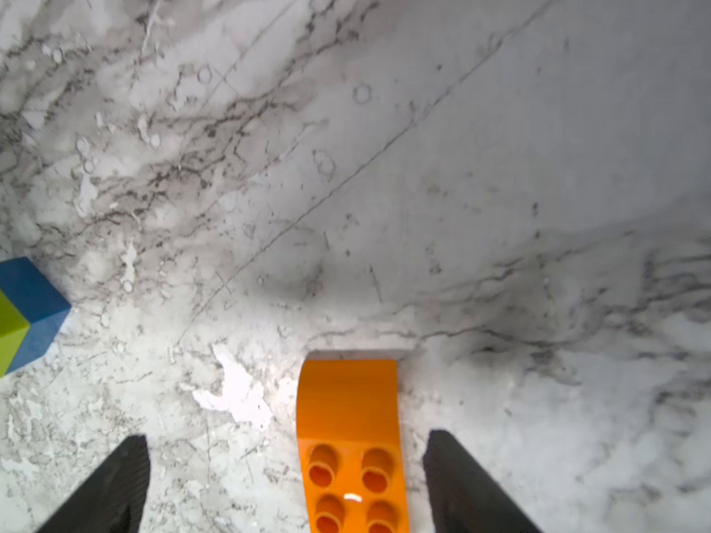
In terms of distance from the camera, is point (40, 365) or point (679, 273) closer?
point (679, 273)

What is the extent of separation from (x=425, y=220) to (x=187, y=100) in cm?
9.1

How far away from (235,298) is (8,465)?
0.169 meters

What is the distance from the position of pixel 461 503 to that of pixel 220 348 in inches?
3.69

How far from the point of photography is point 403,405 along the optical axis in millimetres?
138

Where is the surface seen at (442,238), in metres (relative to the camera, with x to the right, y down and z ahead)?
(0.026, -0.008, 0.124)

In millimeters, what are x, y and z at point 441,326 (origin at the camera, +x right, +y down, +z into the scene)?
(26, 18, 130)

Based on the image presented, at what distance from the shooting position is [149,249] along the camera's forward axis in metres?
0.136

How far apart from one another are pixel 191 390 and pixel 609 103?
16.5 centimetres

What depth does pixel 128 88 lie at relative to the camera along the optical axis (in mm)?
123

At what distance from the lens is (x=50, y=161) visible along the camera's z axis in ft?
0.437

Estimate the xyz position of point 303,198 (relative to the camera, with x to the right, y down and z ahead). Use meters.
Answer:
(-0.018, -0.022, 0.125)

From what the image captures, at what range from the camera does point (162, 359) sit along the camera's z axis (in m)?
0.146

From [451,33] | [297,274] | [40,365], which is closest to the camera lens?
[451,33]

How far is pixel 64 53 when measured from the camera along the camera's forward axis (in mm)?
123

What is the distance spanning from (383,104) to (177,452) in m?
0.154

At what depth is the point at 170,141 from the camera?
12.6cm

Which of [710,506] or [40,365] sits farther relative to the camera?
[40,365]

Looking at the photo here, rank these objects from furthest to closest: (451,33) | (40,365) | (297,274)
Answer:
(40,365) > (297,274) > (451,33)

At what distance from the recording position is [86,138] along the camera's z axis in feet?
0.425

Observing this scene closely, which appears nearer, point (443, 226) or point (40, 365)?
point (443, 226)

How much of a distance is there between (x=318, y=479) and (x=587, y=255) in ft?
0.334

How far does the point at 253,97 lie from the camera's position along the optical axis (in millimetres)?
120
